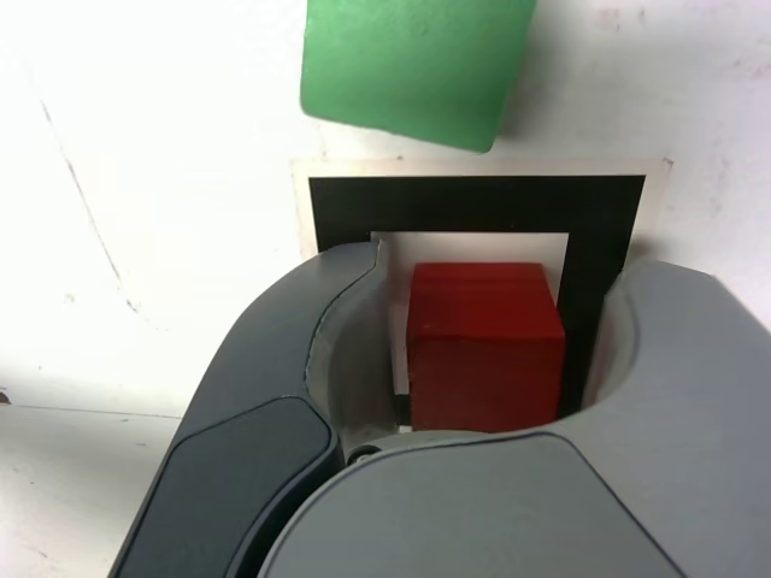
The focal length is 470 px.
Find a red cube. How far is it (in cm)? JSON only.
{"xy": [487, 349], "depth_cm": 12.0}
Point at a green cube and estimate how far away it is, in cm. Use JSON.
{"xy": [416, 66], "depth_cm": 8.8}
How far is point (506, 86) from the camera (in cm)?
8.7
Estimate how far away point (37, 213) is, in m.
0.163
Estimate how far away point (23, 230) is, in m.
0.167
